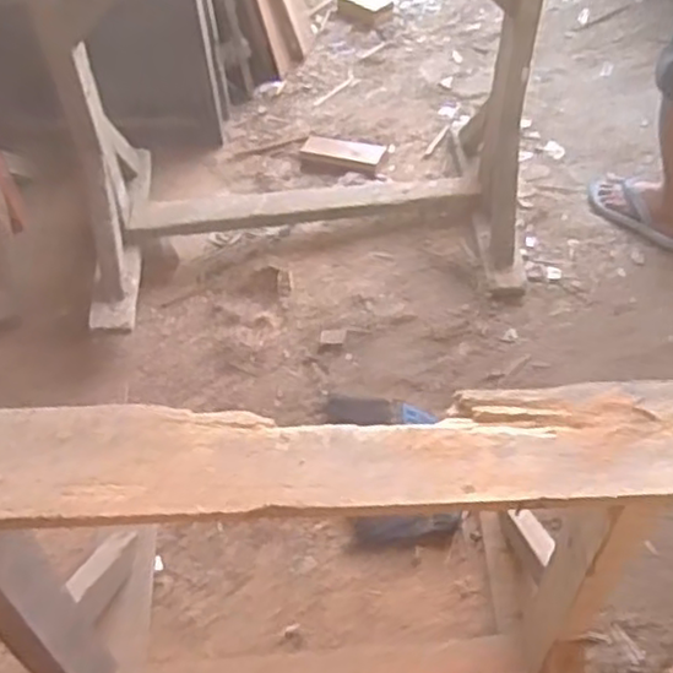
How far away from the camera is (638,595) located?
4.748 feet

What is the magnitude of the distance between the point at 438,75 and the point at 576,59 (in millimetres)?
390

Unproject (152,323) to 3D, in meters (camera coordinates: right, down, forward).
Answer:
(-0.419, -0.031, 1.910)

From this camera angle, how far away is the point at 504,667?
1303 millimetres

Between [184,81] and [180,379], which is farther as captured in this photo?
[184,81]

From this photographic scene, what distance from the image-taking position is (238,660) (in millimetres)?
1375

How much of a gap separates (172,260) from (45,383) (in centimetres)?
44.1

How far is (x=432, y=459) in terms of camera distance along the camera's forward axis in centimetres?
79.5

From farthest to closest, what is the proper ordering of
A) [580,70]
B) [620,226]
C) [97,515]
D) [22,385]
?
1. [580,70]
2. [620,226]
3. [22,385]
4. [97,515]

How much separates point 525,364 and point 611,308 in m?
0.251

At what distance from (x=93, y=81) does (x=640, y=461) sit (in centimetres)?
134.9

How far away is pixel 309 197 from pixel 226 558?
0.887 meters

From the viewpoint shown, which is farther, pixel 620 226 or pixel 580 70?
pixel 580 70

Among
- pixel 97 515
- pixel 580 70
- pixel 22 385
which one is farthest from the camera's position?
pixel 580 70

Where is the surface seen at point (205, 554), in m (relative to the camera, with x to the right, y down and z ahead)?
(-0.237, 0.395, 1.511)

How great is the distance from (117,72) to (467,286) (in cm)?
88.7

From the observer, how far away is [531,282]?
72.90 inches

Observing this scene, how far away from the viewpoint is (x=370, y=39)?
2526 millimetres

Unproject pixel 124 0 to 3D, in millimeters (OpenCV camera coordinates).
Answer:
(-433, -685, 1711)

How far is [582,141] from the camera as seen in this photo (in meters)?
2.153

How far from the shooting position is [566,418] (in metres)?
0.811

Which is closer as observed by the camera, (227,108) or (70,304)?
(70,304)

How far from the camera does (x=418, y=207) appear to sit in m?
1.949
